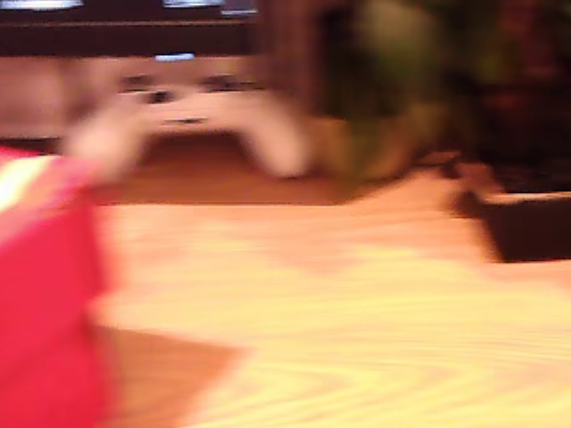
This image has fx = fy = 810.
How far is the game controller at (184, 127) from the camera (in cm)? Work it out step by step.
Real size ≈ 15.4 cm
Endpoints: (71, 131), (300, 124)
Size in pixels = √((300 - 71)² + (131 - 124)²) = 229 px
Depth = focal length × real size / size in pixels = 810 × 15.4 / 229 = 54.5 cm
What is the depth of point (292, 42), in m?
0.537
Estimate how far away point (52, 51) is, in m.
0.430
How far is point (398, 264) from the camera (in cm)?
45.5
